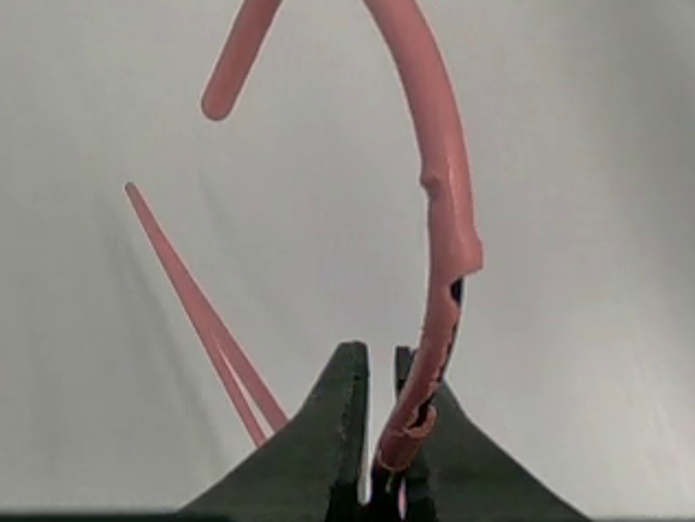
How far away from the viewer does the spot at (55, 352) sit? No need to be exact. Write numbers in words. Forty-two centimetres.
Please tell me whether the spot at (325, 437) or the spot at (597, 310) is farther from the camera. The spot at (597, 310).
What depth does the camera see the spot at (218, 420) at? No need to be exact. Write numbers in words. Forty-two centimetres.
How far off is the spot at (165, 115) from the spot at (218, 420)? No need to be exact. Write numbers in words. Sixteen centimetres.
Checking: how far is the spot at (154, 498) from my camera right now? No need to be exact. Write numbers in words. Forty-one centimetres.
is the spot at (165, 115) closer than 100 centimetres to the camera
(Y/N) Y.
From where this photo was taken, how far away is the spot at (147, 71)? No need to be exact. Write numbers in words. Forty-six centimetres.
